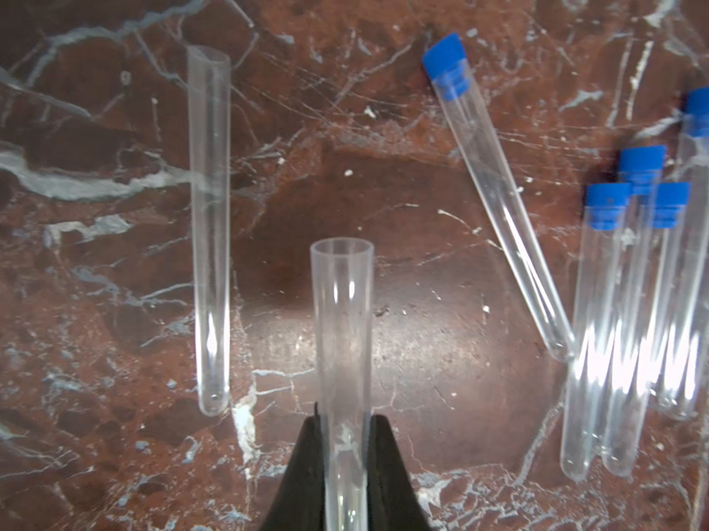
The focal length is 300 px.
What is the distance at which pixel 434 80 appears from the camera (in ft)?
0.411

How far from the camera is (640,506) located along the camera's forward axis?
0.669ft

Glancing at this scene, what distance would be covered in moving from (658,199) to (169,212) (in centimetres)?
22.9

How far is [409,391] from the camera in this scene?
0.165 metres

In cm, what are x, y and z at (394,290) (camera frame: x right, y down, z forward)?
(2.0, 1.2, 15.1)

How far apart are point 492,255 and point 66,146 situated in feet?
0.649

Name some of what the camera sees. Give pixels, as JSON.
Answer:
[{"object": "clear test tube", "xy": [342, 322]}]

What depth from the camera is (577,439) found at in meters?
0.183

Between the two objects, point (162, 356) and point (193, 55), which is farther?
point (162, 356)

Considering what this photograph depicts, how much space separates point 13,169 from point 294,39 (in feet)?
0.420

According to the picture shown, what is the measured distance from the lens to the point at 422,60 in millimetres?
130

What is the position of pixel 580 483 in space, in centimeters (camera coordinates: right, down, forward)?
(14.3, 13.1, 19.4)

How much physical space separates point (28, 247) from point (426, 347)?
191 mm

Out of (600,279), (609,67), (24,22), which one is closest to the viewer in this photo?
(24,22)

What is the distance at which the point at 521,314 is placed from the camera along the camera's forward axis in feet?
0.533

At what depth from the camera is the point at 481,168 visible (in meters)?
0.142

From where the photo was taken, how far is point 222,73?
0.122 meters

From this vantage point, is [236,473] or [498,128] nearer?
[498,128]
